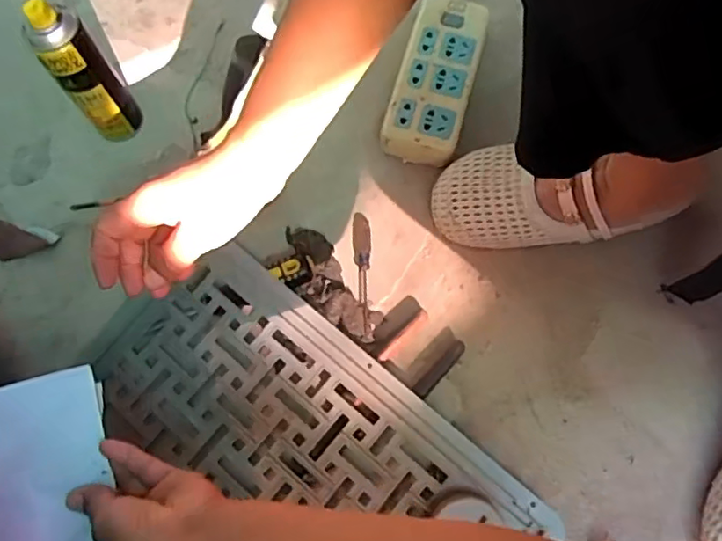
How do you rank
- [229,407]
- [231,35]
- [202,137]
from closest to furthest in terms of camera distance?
[229,407], [202,137], [231,35]

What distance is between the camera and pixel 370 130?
62.1 centimetres

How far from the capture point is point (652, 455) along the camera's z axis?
53.4 cm

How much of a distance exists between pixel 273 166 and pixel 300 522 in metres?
0.217

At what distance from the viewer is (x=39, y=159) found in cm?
62.9

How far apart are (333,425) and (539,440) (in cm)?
18.9

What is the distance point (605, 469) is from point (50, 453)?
1.483ft

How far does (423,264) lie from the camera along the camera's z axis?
0.591 m

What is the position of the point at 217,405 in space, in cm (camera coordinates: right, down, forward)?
(-12.9, 12.2, 52.6)

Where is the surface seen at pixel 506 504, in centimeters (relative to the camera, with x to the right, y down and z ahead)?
(12.2, 19.5, 49.5)

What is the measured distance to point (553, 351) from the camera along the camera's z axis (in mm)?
569

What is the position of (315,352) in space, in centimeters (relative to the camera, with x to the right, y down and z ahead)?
(-4.2, 7.4, 53.3)

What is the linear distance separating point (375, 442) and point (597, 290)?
265 millimetres

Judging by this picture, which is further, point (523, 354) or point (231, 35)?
point (231, 35)

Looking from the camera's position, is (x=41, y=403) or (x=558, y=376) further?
(x=558, y=376)

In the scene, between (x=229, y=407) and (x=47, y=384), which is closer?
(x=47, y=384)

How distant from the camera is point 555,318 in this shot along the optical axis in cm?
57.9

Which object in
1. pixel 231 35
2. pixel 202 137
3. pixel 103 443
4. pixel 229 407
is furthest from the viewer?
pixel 231 35

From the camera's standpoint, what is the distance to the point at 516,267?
589 millimetres

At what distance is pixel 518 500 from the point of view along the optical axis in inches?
19.61

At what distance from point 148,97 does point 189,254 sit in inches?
13.43

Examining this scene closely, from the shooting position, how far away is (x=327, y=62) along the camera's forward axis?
1.178 ft

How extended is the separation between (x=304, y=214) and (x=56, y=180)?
27.1cm
